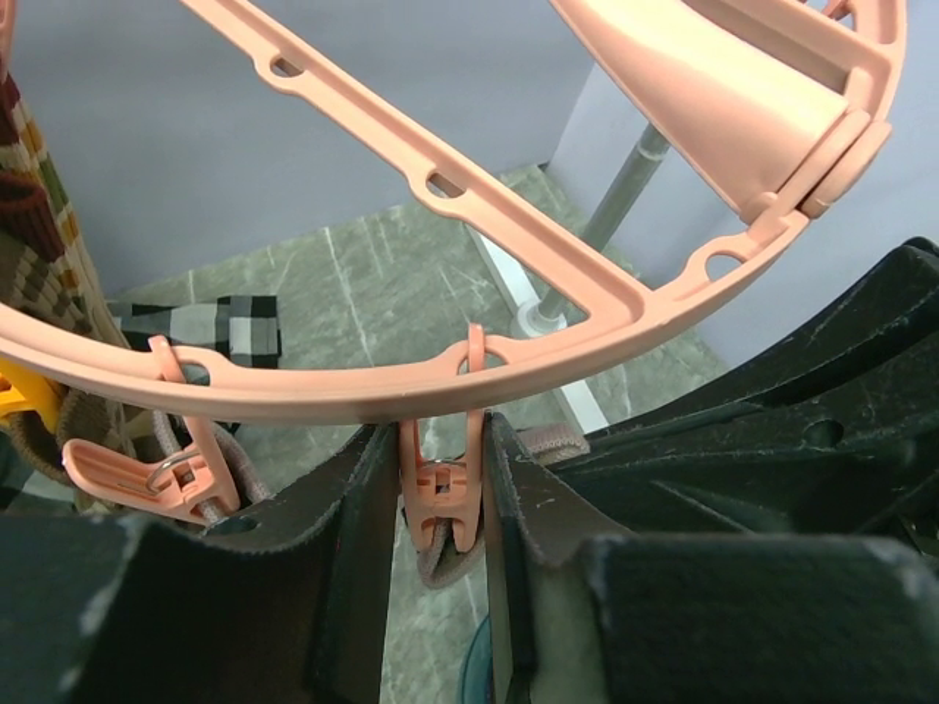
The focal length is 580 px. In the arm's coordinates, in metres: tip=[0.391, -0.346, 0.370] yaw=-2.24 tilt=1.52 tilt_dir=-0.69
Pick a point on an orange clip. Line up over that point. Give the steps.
Orange clip: at (437, 487)
Spot straight below the gripper: (444, 423)
Offset right in the picture ~ 0.000 m
Offset up in the picture ~ -0.015 m
Picture right, in the arm's axes = (cos(yaw), sin(yaw)) = (cos(-2.24), sin(-2.24)) = (-0.620, -0.784)
Picture up, in the arm's axes = (-sin(yaw), cos(yaw)) = (0.784, -0.620)
Move = offset right * picture right + offset up * picture up = 0.000 * (-0.620, -0.784) + (-0.015) * (0.784, -0.620) = (-0.012, 0.009) m
Goal = tip + move = (0.391, -0.346) + (-0.012, 0.009) = (0.379, -0.337) m
Distance to move = sqrt((-0.012)**2 + 0.009**2) = 0.015 m
Lined up before the move (within 0.02 m)? 0.015 < 0.02, so yes
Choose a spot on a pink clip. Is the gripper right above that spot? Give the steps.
Pink clip: at (170, 487)
Spot straight below the gripper: (444, 423)
Offset right in the picture ~ -0.066 m
Offset up in the picture ~ -0.014 m
Picture right, in the arm's axes = (cos(yaw), sin(yaw)) = (cos(-2.24), sin(-2.24)) = (-0.620, -0.784)
Picture up, in the arm's axes = (-sin(yaw), cos(yaw)) = (0.784, -0.620)
Move = offset right * picture right + offset up * picture up = -0.066 * (-0.620, -0.784) + (-0.014) * (0.784, -0.620) = (0.030, 0.060) m
Goal = tip + move = (0.391, -0.346) + (0.030, 0.060) = (0.421, -0.286) m
Distance to move = sqrt(0.030**2 + 0.060**2) = 0.067 m
Lined up (within 0.02 m)? 0.067 >= 0.02, so no
